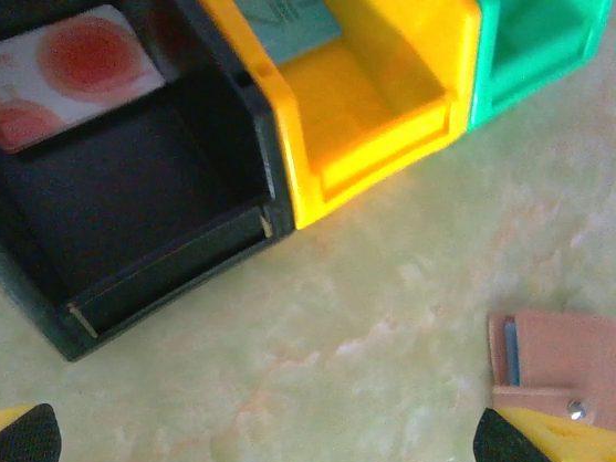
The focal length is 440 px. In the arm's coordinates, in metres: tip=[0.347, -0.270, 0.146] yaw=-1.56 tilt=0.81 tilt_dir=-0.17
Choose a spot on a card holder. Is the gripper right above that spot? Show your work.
Card holder: at (561, 359)
Where the gripper would land: (218, 393)
Error right in the picture: about 0.187 m
Error up in the picture: about 0.020 m
Picture right, in the arm's axes = (cos(yaw), sin(yaw)) = (cos(-1.56), sin(-1.56)) = (0.011, -1.000)
Picture up, in the arm's axes = (-sin(yaw), cos(yaw)) = (1.000, 0.011)
Move = error right * picture right + error up * picture up = 0.187 * (0.011, -1.000) + 0.020 * (1.000, 0.011) = (0.022, -0.187) m
Goal = tip + move = (0.347, -0.270) + (0.022, -0.187) = (0.369, -0.457) m
Distance to move = sqrt(0.022^2 + (-0.187)^2) = 0.188 m
Lined up (within 0.02 m)? 0.188 >= 0.02, so no
